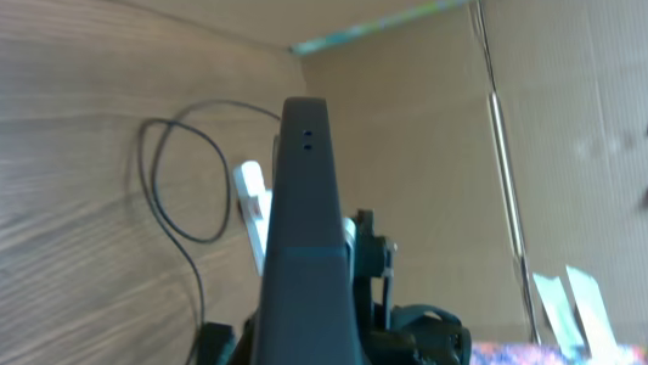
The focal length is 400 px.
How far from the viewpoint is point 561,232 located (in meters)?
0.887

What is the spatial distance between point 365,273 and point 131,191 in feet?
1.284

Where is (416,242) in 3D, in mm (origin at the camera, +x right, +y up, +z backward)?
(233, -153, -1014)

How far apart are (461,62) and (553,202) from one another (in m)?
0.370

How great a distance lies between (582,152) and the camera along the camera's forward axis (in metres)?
0.850

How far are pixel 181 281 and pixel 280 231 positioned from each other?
1.719ft

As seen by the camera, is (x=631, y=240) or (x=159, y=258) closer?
(x=159, y=258)

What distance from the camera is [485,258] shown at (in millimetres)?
956

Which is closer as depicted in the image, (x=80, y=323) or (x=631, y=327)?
(x=80, y=323)

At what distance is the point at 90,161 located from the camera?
0.453 m

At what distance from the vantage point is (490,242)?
0.945 meters

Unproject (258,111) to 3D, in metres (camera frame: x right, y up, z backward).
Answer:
(-0.138, 0.148, -0.818)

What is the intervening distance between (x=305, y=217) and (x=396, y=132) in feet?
3.042

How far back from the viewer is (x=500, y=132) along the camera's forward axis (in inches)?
35.45

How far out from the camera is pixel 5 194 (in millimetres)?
365

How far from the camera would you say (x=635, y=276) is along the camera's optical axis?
2.784 feet

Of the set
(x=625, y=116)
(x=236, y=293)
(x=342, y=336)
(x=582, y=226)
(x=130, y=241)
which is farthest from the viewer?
(x=582, y=226)
